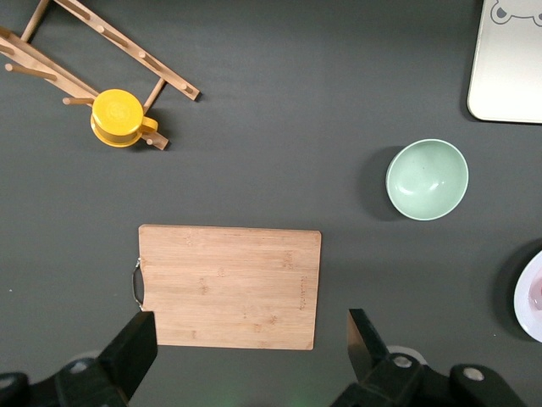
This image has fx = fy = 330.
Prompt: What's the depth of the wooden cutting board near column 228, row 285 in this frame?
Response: 612 mm

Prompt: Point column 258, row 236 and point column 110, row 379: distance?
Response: 486 mm

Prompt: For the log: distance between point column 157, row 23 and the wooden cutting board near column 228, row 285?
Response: 466 mm

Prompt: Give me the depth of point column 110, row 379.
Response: 109 mm

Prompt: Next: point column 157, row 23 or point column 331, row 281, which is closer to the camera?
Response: Point column 157, row 23

